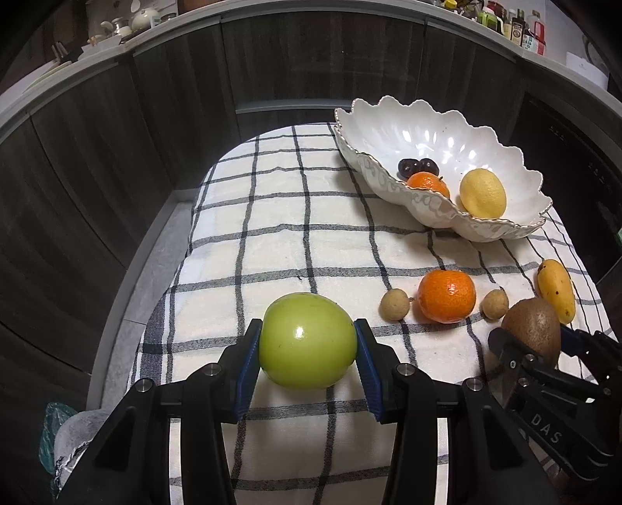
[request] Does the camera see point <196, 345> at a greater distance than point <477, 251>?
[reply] no
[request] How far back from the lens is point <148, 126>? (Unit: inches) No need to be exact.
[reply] The scene depth at point <148, 126> is 26 inches.
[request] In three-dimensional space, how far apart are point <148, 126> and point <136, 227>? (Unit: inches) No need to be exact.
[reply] From point <148, 126> to point <136, 227> it is 16 inches.
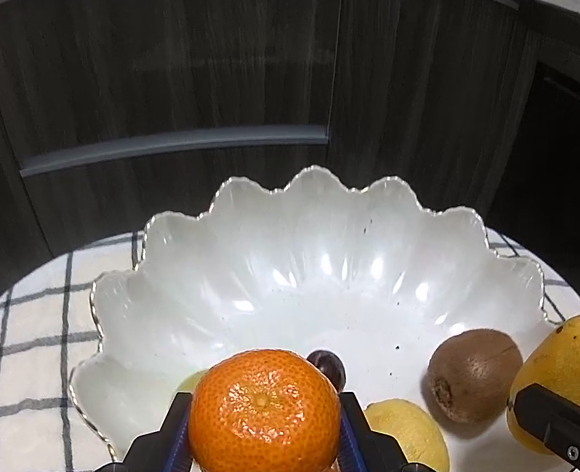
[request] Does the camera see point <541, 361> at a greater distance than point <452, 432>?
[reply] no
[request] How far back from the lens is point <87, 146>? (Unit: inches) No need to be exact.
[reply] The scene depth at point <87, 146> is 24 inches.
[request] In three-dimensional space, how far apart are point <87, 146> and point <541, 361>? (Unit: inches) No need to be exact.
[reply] From point <87, 146> to point <541, 361> it is 28 inches.
